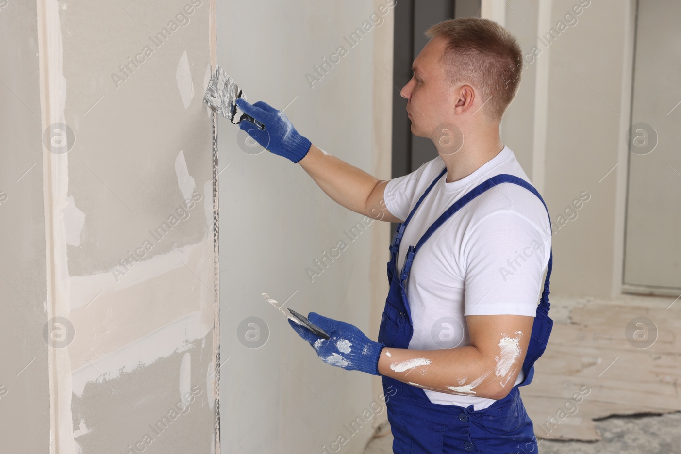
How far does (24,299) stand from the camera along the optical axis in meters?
1.03

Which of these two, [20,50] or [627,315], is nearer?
[20,50]

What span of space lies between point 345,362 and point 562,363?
289cm

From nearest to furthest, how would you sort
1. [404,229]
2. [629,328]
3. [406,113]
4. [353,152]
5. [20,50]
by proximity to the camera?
[20,50]
[404,229]
[353,152]
[406,113]
[629,328]

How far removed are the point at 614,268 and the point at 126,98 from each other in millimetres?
4848

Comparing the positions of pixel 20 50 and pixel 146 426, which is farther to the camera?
pixel 146 426

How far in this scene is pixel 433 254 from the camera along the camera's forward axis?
1.37m

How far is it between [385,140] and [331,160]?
3.49 feet

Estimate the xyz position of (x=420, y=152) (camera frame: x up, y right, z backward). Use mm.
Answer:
(368, 396, -3170)

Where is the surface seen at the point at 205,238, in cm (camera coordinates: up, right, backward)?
(-2, -29, -137)

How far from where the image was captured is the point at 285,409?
203 centimetres

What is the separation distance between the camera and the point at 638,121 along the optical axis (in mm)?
5245

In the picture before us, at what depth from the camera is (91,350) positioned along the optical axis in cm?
108

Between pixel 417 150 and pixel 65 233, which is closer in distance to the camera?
pixel 65 233

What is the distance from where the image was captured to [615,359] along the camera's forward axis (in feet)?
12.7

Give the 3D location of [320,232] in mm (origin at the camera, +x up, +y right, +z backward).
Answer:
(-18, -69, -2232)

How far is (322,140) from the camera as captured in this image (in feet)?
7.14

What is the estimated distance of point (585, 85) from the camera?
196 inches

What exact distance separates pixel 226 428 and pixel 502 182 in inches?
37.1

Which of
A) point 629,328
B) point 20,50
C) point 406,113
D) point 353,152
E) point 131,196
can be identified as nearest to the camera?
point 20,50

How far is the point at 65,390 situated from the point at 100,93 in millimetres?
482

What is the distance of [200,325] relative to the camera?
137 cm

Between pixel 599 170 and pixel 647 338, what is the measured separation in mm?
1426
